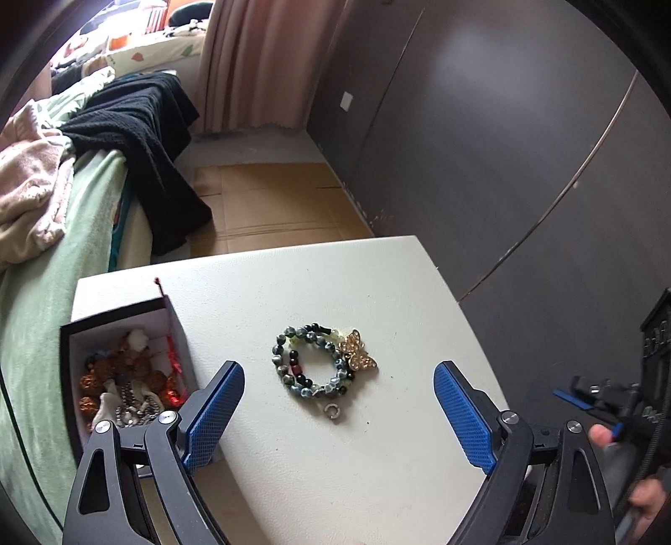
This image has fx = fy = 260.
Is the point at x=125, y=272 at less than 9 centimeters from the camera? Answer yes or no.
no
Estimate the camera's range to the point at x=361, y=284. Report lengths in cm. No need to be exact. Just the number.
27
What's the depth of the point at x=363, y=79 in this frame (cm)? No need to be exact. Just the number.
83
